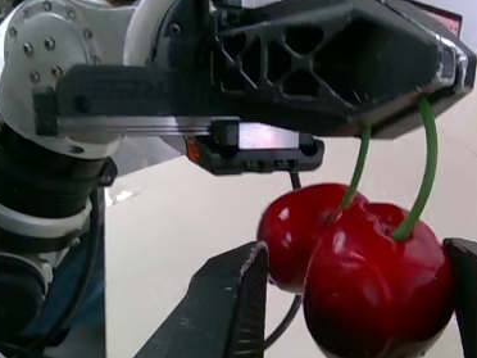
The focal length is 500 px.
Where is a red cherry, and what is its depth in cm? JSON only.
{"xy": [378, 302], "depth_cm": 8.2}
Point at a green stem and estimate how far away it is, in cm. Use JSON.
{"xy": [423, 112], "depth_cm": 8.7}
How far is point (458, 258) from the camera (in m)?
0.089
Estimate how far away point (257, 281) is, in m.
0.086
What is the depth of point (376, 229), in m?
0.089
